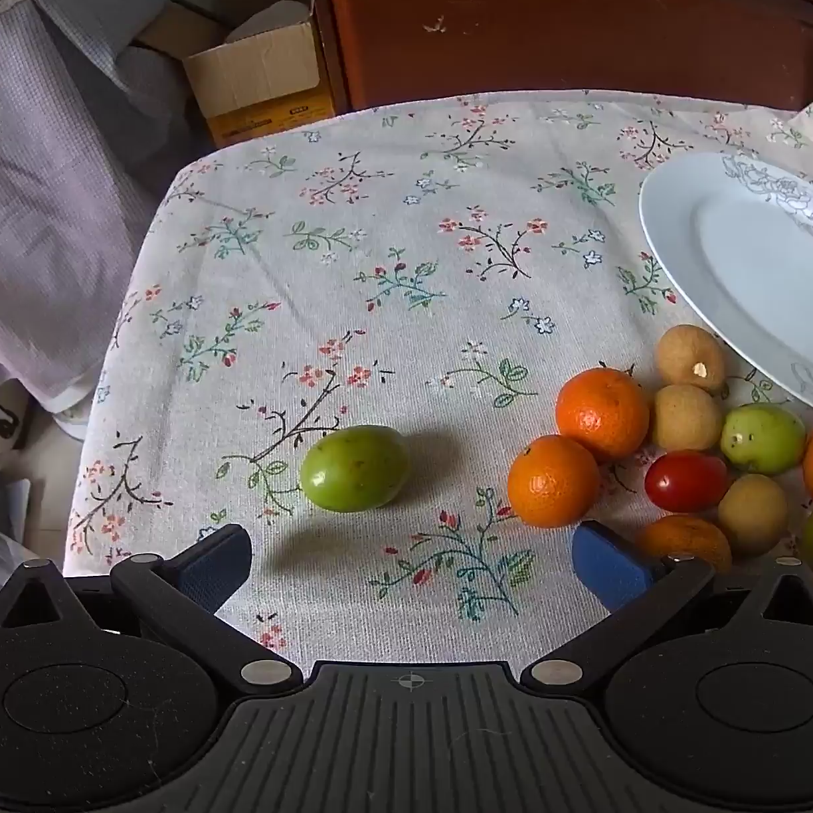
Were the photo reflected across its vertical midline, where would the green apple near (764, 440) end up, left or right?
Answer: Left.
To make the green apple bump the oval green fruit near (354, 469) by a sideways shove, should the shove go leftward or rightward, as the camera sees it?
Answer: Leftward.
